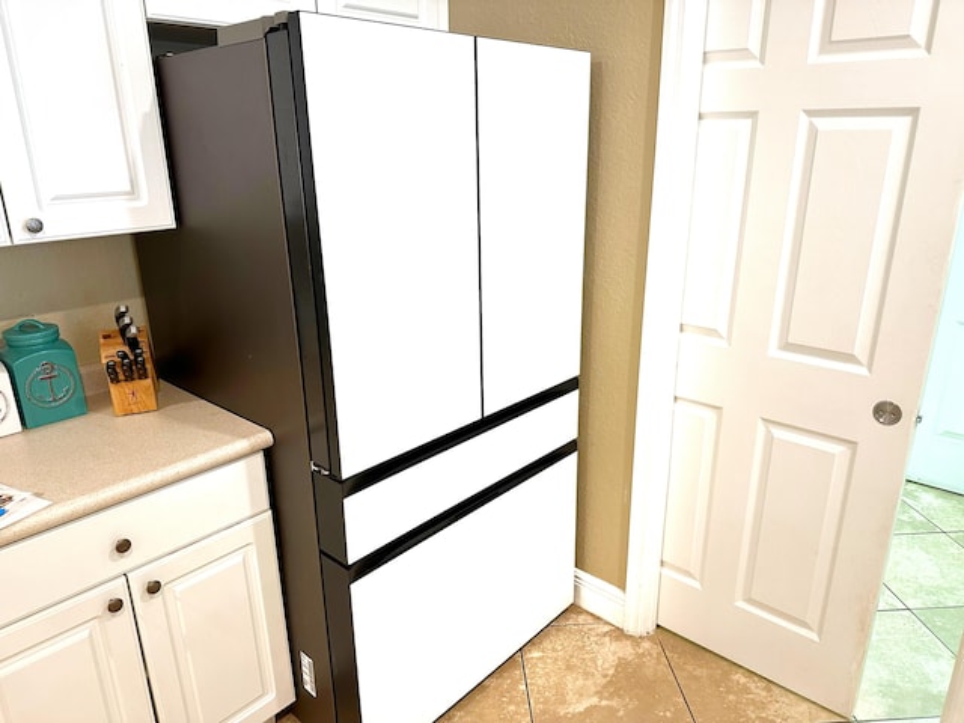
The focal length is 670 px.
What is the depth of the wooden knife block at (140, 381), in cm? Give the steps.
Edges: (115, 329), (133, 415)
True span ~ 22.2 cm
Span in pixels = sqrt((133 - 115)**2 + (415 - 329)**2) = 88 px
Distance = focal length * true span / span in pixels = 670 * 22.2 / 88 = 169.0 cm
